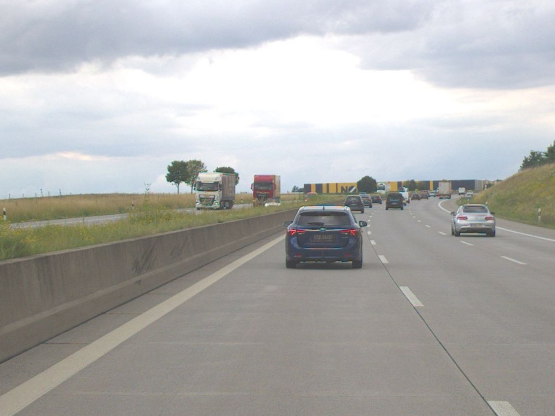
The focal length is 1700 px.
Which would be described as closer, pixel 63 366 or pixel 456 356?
pixel 63 366

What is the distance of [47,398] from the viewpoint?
1334 centimetres

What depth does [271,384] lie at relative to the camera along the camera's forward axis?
14.3 metres

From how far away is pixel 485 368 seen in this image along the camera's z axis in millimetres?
15633

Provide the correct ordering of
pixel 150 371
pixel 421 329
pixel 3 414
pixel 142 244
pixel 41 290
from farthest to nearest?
1. pixel 142 244
2. pixel 421 329
3. pixel 41 290
4. pixel 150 371
5. pixel 3 414

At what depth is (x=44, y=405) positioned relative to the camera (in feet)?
42.2

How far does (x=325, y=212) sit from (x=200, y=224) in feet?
13.5

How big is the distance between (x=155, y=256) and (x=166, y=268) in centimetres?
133

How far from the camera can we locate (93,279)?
860 inches

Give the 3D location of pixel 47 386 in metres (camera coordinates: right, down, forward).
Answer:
(-1.90, 1.47, 14.13)

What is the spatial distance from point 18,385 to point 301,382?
2.37 meters

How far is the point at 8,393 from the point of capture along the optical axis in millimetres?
13515

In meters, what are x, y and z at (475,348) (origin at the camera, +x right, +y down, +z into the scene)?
(2.11, 1.48, 17.97)

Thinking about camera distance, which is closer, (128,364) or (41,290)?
(128,364)

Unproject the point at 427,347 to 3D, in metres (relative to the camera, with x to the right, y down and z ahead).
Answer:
(1.60, 1.48, 18.01)

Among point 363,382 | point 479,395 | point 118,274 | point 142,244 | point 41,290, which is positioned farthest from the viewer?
point 142,244

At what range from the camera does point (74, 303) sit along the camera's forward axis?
20.2 metres

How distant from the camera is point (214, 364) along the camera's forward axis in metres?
16.1

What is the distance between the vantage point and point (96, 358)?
54.7 feet

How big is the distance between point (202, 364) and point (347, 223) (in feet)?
69.9

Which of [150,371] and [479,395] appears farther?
[150,371]

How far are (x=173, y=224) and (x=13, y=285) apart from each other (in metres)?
18.2

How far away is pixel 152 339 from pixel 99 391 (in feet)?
17.2
